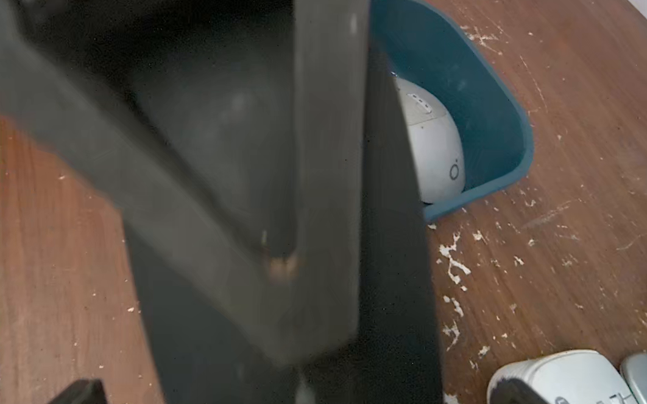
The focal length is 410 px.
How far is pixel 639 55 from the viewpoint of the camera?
1.643ft

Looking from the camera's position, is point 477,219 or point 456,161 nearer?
point 456,161

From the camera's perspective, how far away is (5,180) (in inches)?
9.20

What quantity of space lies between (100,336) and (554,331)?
28.5cm

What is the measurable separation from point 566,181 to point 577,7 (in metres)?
0.274

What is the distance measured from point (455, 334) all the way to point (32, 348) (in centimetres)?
24.2

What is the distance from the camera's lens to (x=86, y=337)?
0.211 metres

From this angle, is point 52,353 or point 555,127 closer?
point 52,353

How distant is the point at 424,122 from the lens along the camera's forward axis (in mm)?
267

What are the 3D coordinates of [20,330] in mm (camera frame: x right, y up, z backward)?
(-158, -62, -204)

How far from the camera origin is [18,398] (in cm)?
19.2

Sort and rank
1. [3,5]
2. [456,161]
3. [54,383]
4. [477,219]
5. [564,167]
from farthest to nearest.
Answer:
1. [564,167]
2. [477,219]
3. [456,161]
4. [54,383]
5. [3,5]

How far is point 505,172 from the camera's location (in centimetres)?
27.2

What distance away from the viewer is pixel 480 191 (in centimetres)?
23.8

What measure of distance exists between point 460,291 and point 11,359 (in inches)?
10.38

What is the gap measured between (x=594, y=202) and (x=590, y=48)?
21.4 centimetres

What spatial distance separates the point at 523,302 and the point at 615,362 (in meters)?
0.068

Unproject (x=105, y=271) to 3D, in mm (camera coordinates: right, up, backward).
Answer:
(-126, -37, -228)

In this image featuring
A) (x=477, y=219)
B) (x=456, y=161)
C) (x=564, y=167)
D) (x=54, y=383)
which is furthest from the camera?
(x=564, y=167)

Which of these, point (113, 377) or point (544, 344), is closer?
point (113, 377)

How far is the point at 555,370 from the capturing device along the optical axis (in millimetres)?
241

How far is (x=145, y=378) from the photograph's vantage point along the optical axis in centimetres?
21.1

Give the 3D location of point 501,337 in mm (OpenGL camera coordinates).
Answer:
(113, -81, -281)
